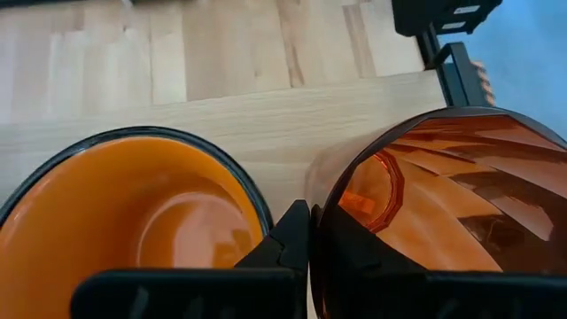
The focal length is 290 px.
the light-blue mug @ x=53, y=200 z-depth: Light-blue mug not visible
cup pixel: x=444, y=204
mug position in the image: x=133, y=213
estimated 3D distance, the surface at x=19, y=171 to the surface at x=255, y=143: 18.1 cm
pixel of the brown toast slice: Not in view
